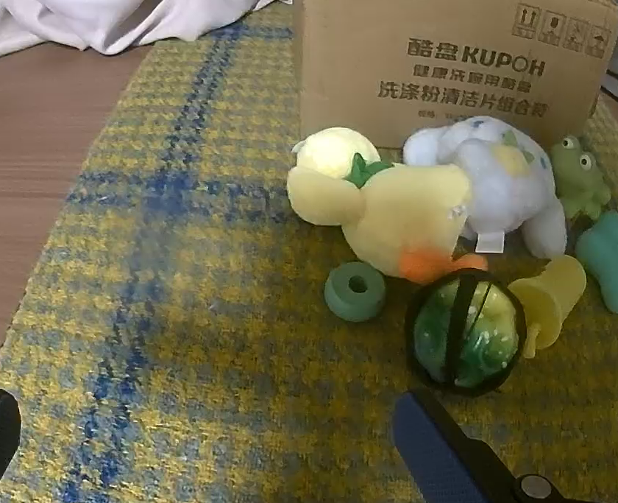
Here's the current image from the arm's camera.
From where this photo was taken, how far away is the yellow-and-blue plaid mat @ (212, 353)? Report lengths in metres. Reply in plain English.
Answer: Measured from the camera, the yellow-and-blue plaid mat @ (212, 353) is 0.231 metres away.
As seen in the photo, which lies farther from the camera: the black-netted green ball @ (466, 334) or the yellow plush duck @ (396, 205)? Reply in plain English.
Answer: Of the black-netted green ball @ (466, 334) and the yellow plush duck @ (396, 205), the more remote from the camera is the yellow plush duck.
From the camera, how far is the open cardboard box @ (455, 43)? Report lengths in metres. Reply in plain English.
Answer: The camera sees the open cardboard box @ (455, 43) at a depth of 0.265 metres.
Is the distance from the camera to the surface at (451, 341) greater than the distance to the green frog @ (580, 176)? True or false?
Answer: false
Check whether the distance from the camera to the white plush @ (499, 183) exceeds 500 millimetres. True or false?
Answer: false
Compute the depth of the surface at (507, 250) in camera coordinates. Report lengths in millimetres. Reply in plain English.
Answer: The estimated depth of the surface at (507, 250) from the camera is 287 millimetres.
